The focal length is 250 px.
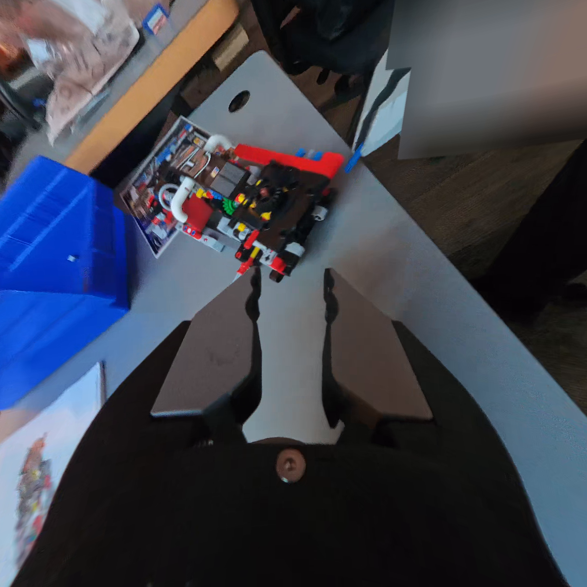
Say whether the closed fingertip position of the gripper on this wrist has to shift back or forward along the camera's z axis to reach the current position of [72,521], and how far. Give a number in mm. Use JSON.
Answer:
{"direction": "back", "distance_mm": 107}

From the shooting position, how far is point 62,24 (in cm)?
39.4

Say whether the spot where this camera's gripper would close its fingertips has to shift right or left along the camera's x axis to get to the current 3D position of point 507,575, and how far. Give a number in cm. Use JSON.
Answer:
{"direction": "right", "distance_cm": 3.3}

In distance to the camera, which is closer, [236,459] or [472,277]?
[236,459]

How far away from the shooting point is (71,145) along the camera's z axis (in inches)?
14.71

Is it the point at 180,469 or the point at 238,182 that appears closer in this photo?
the point at 180,469

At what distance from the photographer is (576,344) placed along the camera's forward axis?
0.612 meters

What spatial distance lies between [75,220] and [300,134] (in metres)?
0.351

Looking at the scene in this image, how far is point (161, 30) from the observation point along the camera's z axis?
345mm

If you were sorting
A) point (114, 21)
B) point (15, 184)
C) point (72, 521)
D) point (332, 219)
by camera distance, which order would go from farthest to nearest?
point (114, 21) → point (15, 184) → point (332, 219) → point (72, 521)

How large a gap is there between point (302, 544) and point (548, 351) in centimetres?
88.5

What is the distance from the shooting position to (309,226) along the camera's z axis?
0.592ft

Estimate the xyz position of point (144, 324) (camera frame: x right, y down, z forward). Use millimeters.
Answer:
(-160, 33, 265)

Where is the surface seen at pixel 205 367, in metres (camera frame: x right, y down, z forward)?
(-0.027, 0.023, 0.075)

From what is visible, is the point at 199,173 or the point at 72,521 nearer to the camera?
the point at 72,521

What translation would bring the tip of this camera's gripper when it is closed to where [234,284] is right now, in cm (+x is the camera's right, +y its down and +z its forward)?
(-2.7, 1.1, -3.8)

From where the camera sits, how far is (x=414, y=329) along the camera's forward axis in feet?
0.477

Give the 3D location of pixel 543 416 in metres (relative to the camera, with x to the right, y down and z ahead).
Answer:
(0.112, 0.055, 0.110)

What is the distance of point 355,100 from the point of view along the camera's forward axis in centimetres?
114.7

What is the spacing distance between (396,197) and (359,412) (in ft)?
3.367

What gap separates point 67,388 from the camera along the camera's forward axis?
0.964 feet

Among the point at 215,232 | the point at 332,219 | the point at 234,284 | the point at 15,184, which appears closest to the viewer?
the point at 234,284

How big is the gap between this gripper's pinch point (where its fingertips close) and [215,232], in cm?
12.4

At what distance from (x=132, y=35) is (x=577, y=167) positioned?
2.225ft

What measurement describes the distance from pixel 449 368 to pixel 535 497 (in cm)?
5.7

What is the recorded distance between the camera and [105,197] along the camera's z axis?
1.088 feet

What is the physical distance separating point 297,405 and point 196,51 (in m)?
0.445
